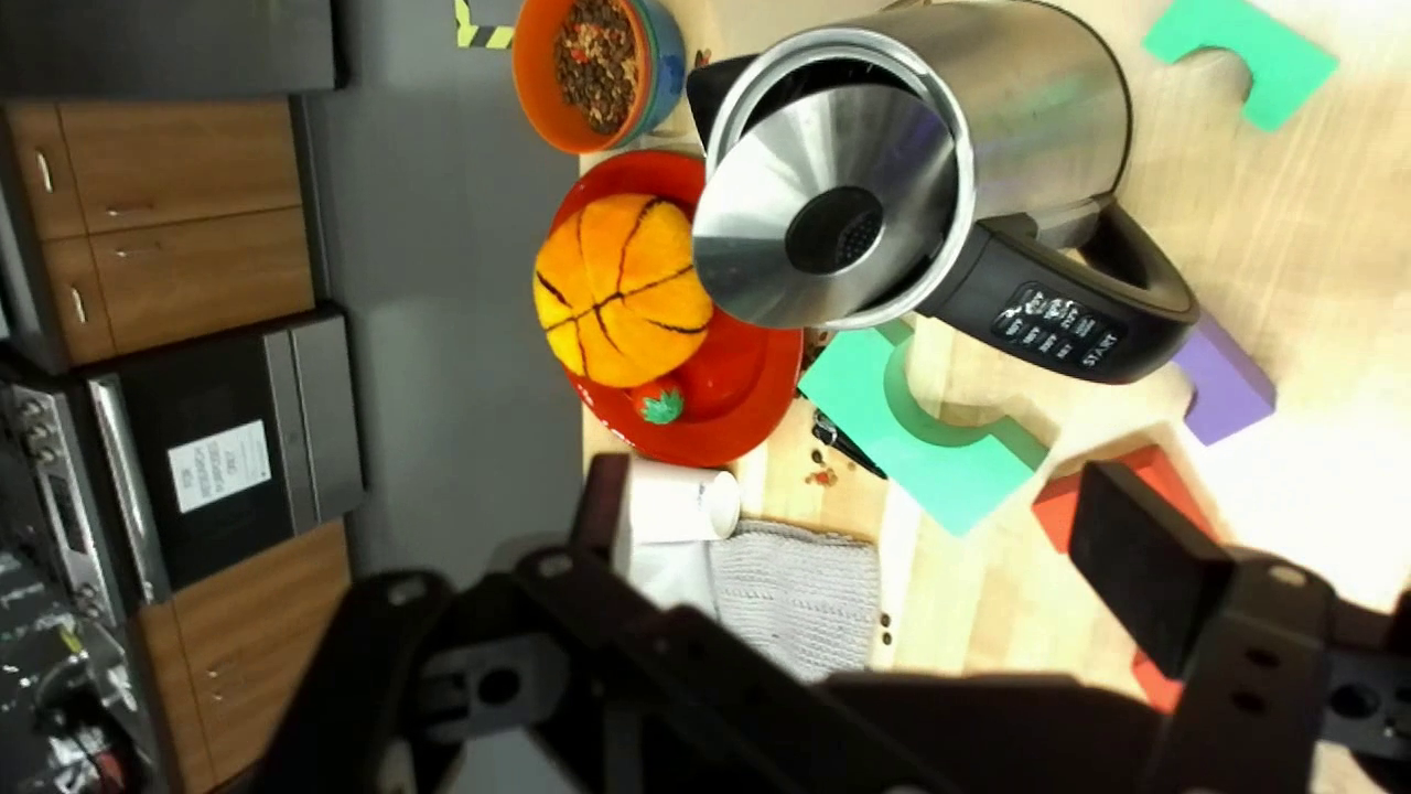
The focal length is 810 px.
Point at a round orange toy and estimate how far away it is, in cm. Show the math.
Location: (624, 307)
Opposite edges: (594, 202), (645, 382)
Apparent size = sqrt((645 - 594)**2 + (382 - 202)**2) = 187 px
Physical size ~ 13.5 cm
Depth = focal length * physical size / apparent size = 810 * 13.5 / 187 = 58.5 cm
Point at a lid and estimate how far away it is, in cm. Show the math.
Location: (825, 205)
Opposite edges: (697, 273), (952, 138)
Apparent size = sqrt((952 - 697)**2 + (273 - 138)**2) = 289 px
Physical size ~ 10.5 cm
Depth = focal length * physical size / apparent size = 810 * 10.5 / 289 = 29.4 cm
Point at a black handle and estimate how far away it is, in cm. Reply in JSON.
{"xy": [1095, 321], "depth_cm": 30.6}
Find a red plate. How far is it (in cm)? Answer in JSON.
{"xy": [736, 376], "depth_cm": 63.9}
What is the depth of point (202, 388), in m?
2.320
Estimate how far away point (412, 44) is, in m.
2.095
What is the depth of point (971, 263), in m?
0.301
